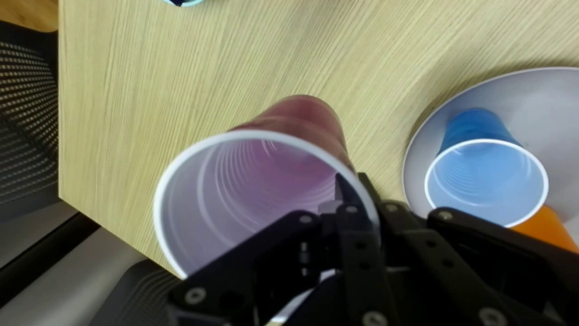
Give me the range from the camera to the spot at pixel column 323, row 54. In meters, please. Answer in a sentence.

The distance between the lens and the spot at pixel column 323, row 54 is 0.399 meters.

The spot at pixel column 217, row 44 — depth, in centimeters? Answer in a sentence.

Along the camera's viewing axis, the spot at pixel column 217, row 44 is 44.2 centimeters out.

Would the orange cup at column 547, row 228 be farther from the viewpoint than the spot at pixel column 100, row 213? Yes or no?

no

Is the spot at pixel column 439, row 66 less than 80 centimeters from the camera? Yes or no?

yes

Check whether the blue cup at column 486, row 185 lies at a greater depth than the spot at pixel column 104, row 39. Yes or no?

no

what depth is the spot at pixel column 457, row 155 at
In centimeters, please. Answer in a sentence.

Measured from the camera, the spot at pixel column 457, row 155 is 38.6 centimeters away.

